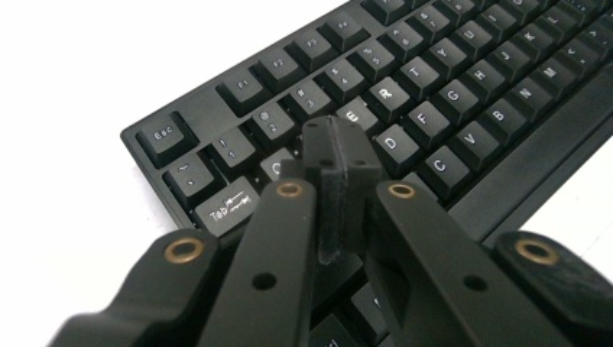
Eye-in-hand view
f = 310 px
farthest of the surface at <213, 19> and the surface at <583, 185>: surface at <213, 19>
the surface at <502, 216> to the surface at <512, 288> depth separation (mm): 68
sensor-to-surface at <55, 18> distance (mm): 170
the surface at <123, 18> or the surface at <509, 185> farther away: surface at <123, 18>
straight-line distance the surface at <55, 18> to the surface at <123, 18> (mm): 36
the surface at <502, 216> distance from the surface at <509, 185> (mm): 13
